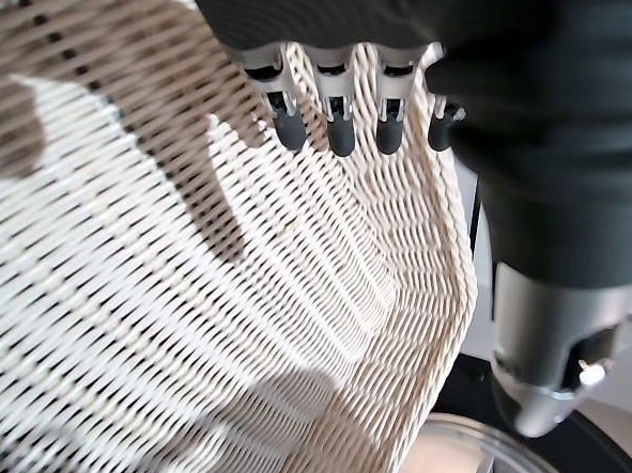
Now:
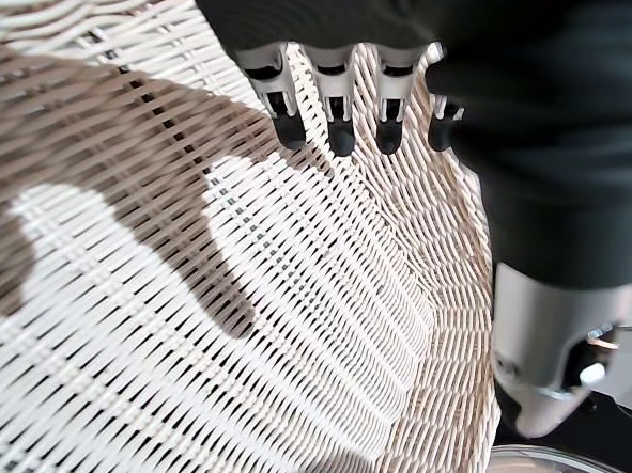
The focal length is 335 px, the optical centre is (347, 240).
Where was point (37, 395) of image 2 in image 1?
out of view
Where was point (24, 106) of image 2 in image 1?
out of view
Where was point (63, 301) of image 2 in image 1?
out of view
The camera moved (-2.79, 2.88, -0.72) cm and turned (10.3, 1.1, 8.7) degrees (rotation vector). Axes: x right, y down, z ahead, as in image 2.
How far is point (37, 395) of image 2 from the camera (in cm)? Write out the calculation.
In image 1: out of view, so can't triangulate
Depth: about 11.0 cm
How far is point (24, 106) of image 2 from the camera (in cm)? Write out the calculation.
In image 1: out of view, so can't triangulate
Depth: about 11.0 cm
